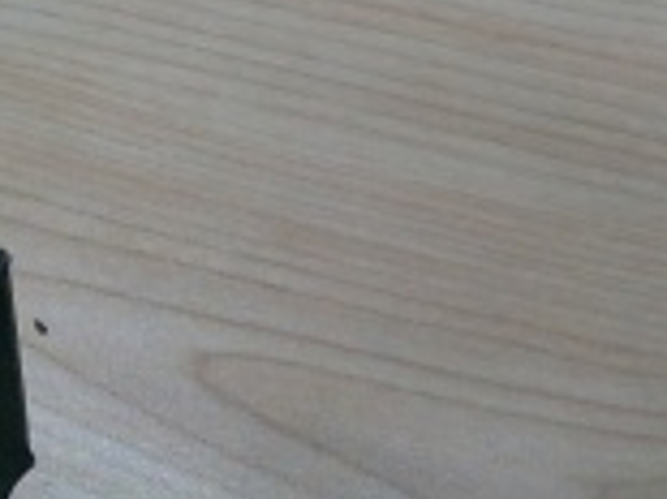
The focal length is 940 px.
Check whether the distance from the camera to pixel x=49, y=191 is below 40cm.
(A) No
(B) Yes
B

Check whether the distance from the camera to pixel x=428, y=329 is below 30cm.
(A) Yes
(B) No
A

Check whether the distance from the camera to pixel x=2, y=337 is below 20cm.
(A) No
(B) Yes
B

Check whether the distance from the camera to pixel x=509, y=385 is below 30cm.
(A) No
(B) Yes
B

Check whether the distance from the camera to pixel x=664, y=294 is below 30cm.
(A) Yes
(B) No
A

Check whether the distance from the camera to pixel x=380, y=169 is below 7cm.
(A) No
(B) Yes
A

